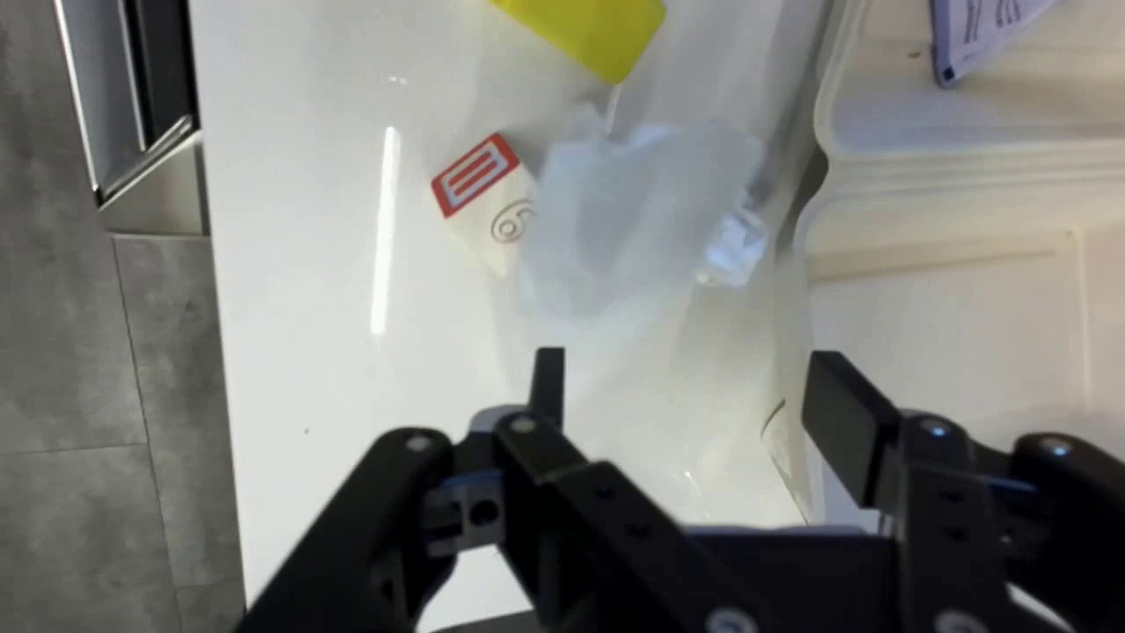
1. How wide is the small cream block, so I know how far to open the claw? No need to be exact. Don't use digits.
three centimetres
2. How do the white-and-purple printed packet and the small cream block compare, which is closer to the camera?
the small cream block
3. Quick one: depth of the crumpled white scrap? No need to be exact. Don't use digits.
twenty-eight centimetres
